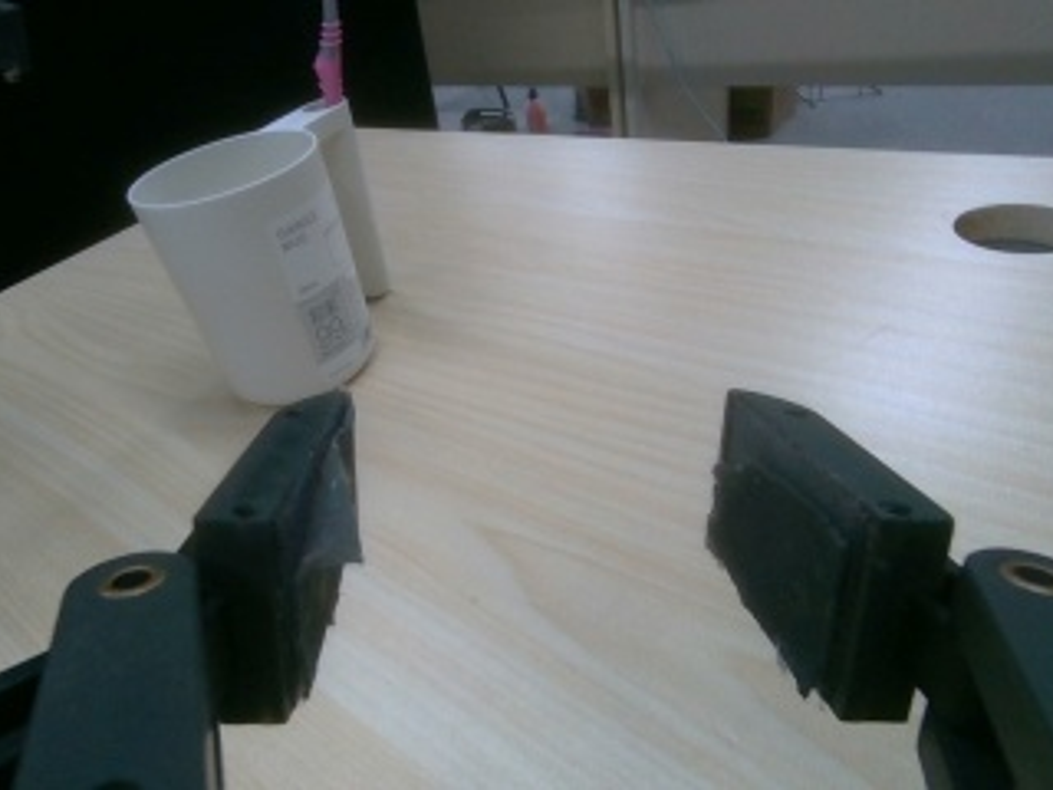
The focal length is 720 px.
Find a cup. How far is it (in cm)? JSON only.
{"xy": [235, 205], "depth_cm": 25.2}
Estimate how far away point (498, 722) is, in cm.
18.0
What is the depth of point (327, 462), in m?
0.087
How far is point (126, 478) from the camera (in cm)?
29.3
